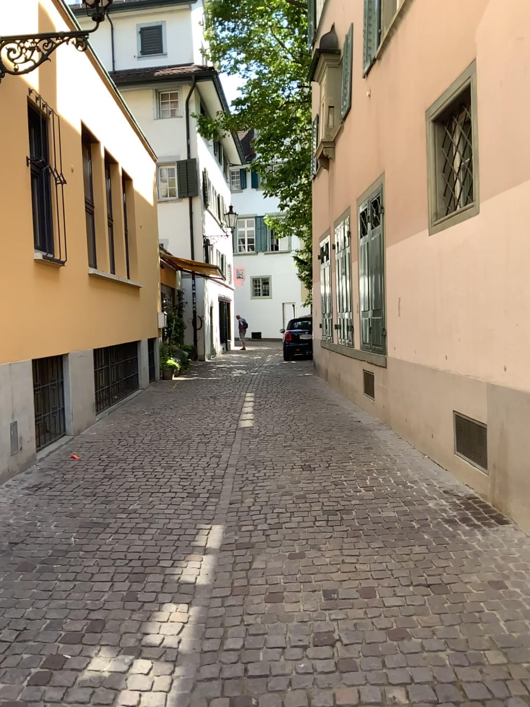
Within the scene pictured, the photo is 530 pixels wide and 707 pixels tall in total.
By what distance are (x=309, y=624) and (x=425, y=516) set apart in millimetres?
1558

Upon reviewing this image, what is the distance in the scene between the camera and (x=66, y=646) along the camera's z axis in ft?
8.66

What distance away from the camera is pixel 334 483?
16.1 ft

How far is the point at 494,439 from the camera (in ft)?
13.6

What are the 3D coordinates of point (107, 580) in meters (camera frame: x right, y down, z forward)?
(-0.88, 1.27, 3.26)

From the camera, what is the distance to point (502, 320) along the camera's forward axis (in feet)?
13.0

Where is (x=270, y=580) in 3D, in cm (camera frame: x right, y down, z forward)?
(2, 126, 322)

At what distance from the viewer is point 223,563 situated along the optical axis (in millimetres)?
3463

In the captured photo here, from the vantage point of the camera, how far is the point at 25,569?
11.1 ft

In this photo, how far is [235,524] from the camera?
4070 mm

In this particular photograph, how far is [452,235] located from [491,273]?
0.75m

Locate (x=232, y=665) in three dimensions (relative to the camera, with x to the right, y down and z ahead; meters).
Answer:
(-0.14, 1.33, 2.48)

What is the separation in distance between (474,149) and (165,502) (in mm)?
3498

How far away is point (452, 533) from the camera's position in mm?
3707

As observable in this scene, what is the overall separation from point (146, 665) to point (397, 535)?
1.83 metres

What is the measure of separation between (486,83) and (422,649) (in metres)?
3.55

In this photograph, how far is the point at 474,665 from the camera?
237 cm
